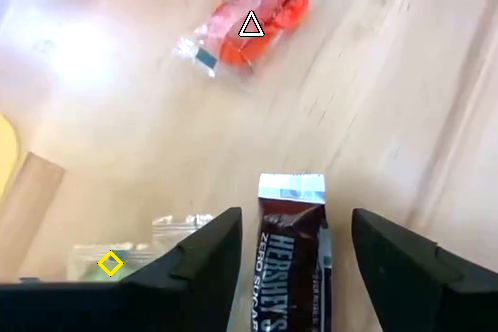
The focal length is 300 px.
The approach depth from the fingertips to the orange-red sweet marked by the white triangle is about 4cm.
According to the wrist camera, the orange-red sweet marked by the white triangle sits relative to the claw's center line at 7cm up.
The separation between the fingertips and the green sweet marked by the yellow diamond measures 8cm.
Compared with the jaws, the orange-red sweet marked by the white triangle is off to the left.
